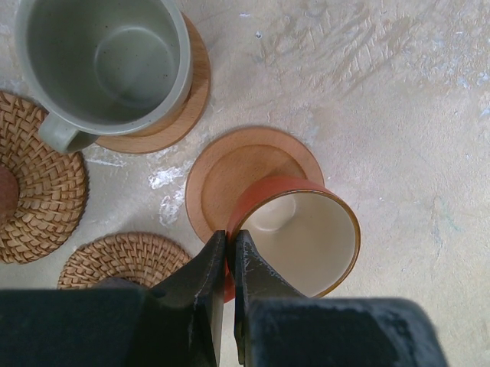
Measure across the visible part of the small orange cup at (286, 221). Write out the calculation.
True span ~ 6.5 cm
Endpoints: (244, 192), (352, 267)
Span in pixels = sqrt((352 - 244)**2 + (267 - 192)**2) = 131 px
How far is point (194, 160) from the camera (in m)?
0.189
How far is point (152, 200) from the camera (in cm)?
19.2
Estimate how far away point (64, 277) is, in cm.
19.4
